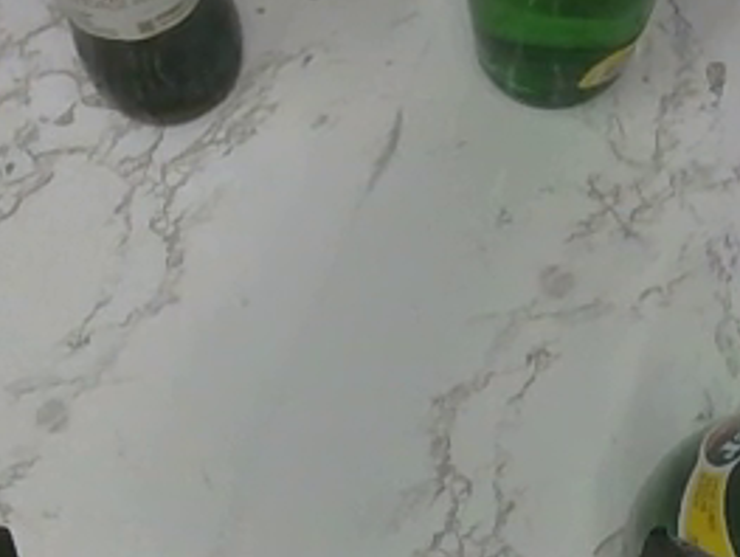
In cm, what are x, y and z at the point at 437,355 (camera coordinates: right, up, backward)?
(2.5, -2.9, -40.5)

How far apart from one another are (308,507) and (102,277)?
0.123 m

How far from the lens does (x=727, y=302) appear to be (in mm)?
405

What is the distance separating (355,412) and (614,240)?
0.116 meters

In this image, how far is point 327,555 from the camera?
379mm

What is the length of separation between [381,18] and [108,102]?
0.116m

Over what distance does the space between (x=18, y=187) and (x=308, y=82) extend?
12.4cm

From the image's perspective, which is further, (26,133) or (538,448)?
(26,133)

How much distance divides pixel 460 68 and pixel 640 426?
0.161 m

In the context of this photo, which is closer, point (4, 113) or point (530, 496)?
point (530, 496)

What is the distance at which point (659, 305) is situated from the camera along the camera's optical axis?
0.407 m

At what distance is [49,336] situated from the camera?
16.52 inches

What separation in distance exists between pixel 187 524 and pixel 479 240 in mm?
152

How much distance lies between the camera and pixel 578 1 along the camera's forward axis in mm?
379

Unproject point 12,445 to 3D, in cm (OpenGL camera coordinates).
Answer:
(-13.4, -6.3, -40.3)

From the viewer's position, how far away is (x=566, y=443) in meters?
0.388

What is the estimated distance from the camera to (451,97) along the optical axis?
44.7 cm

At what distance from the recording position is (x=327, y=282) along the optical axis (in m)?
0.420

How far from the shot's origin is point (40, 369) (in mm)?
414

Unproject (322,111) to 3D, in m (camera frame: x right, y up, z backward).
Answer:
(-0.019, 0.066, -0.449)
